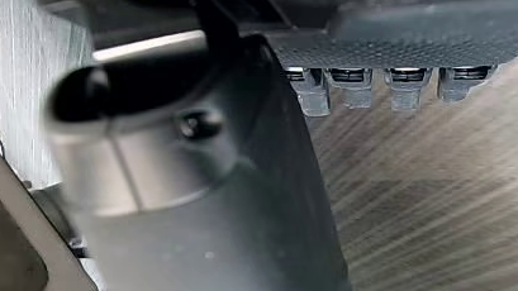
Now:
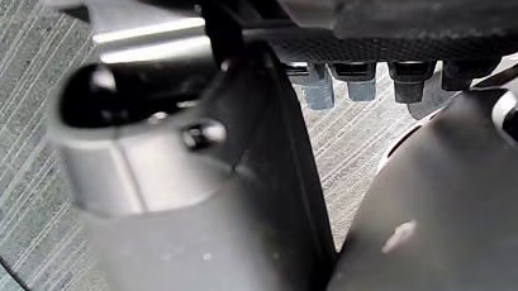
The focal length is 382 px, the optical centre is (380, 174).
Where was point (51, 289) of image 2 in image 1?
hidden
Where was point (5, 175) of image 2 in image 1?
hidden
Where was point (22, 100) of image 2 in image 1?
hidden
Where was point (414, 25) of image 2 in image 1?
on the gripper
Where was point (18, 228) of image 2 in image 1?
hidden
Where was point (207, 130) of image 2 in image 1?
moved
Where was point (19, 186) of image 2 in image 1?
hidden
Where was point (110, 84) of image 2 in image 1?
on the gripper
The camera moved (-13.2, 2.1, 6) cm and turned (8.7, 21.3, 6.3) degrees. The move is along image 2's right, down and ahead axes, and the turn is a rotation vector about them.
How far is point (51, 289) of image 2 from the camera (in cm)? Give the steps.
Same point in image 1: hidden, so can't triangulate
Estimated depth ≈ 87.1 cm
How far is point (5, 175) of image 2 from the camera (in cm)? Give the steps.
Same point in image 1: hidden, so can't triangulate
Estimated depth ≈ 81.8 cm
